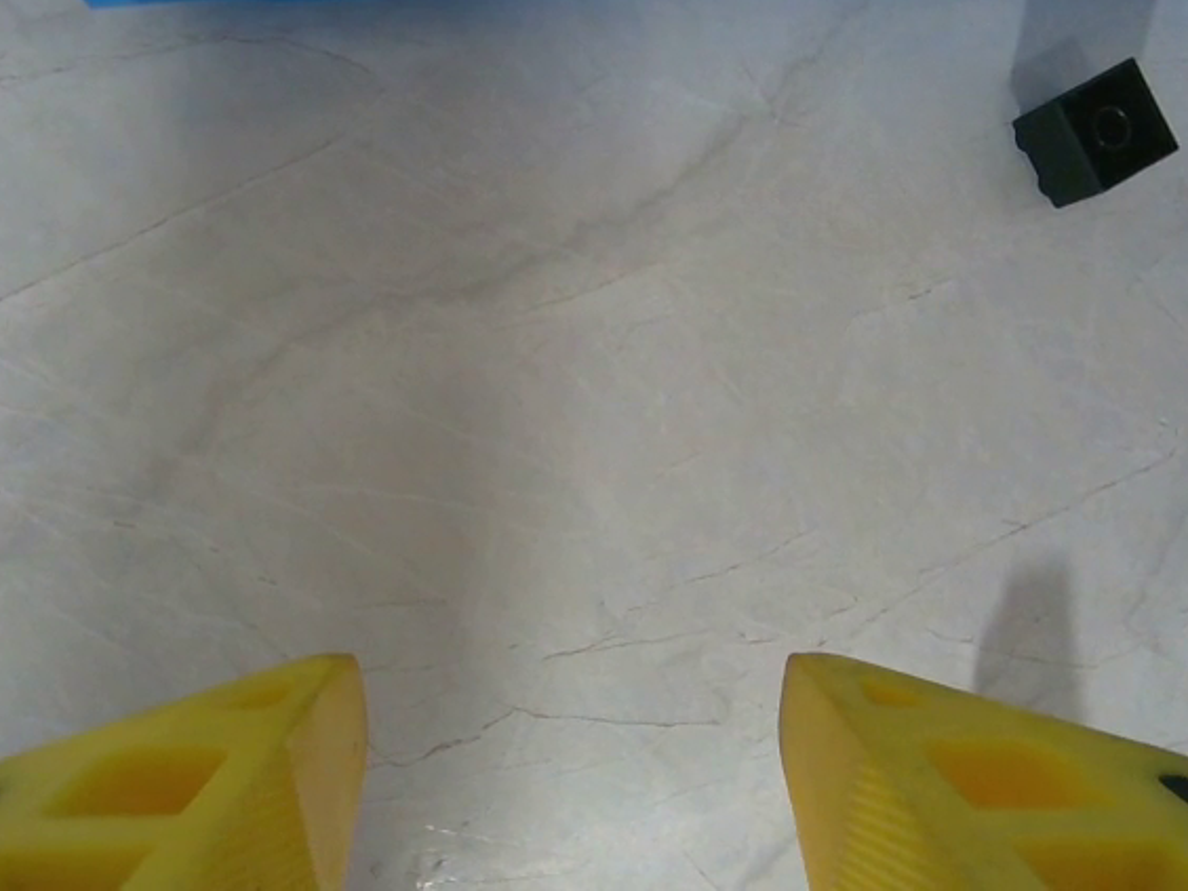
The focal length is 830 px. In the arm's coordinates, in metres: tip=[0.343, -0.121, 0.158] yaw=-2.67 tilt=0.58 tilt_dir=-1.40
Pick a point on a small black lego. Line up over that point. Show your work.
Small black lego: pixel (1104, 131)
Spot straight below the gripper: (472, 565)
Error right in the image ≈ 0.186 m
Error up in the image ≈ 0.126 m
Image right, in the arm's axes = (cos(yaw), sin(yaw)) = (cos(-2.67), sin(-2.67)) = (-0.891, -0.454)
Image up, in the arm's axes = (-sin(yaw), cos(yaw)) = (0.454, -0.891)
Move = error right × image right + error up × image up = 0.186 × (-0.891, -0.454) + 0.126 × (0.454, -0.891) = (-0.109, -0.197) m
New position = tip + move = (0.343, -0.121) + (-0.109, -0.197) = (0.234, -0.318) m
Distance to move = √((-0.109)² + (-0.197)²) = 0.225 m
Already lined up (within 0.02 m)? 0.225 ≥ 0.02, so no
